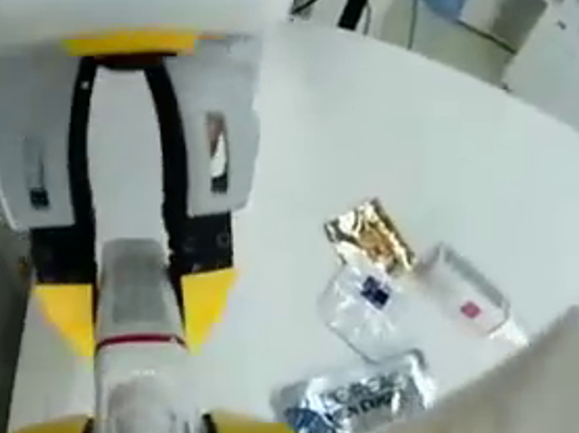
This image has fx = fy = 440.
**Question:** How far does point 261,209 lie from the point of view of this shot? A rough figure will do.
**Answer:** 31 cm

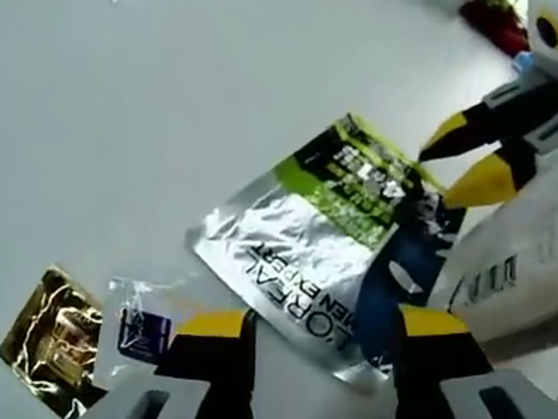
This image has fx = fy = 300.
**Question:** How far does point 141,19 lie from the point of view of this shot? A rough figure will do.
**Answer:** 24 cm

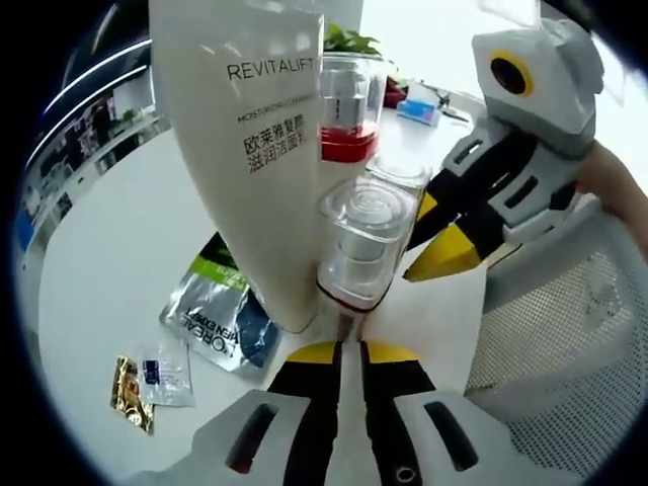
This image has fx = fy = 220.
**Question:** How far does point 425,208 lie from the point of view of this shot? A rough figure will do.
**Answer:** 13 cm

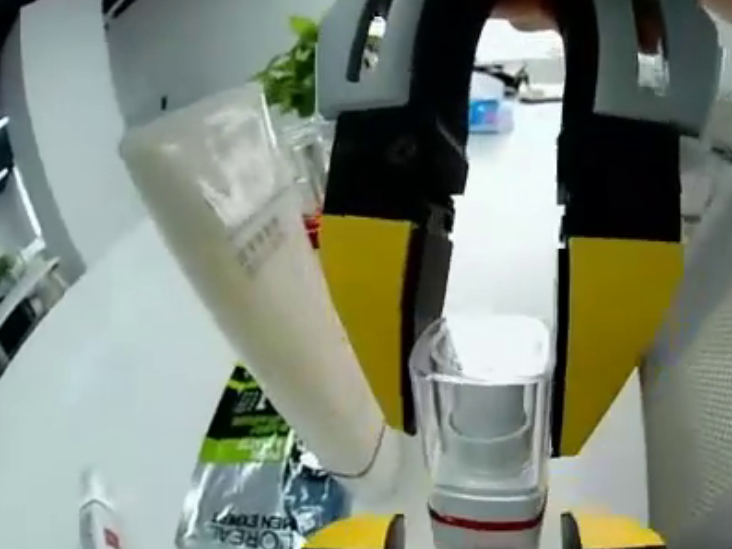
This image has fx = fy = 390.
**Question:** How far does point 266,500 lie from the point of view of this shot? A rough figure will do.
**Answer:** 19 cm

